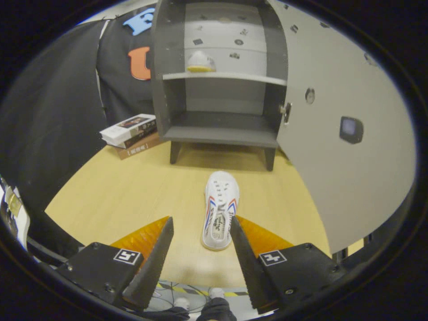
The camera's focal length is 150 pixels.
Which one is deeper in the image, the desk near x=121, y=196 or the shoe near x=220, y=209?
the desk
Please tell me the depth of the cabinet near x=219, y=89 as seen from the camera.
22.4 inches
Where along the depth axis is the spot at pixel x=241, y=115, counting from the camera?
22.7 inches
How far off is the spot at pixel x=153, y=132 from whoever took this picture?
23.3 inches
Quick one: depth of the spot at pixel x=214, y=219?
10.7 inches
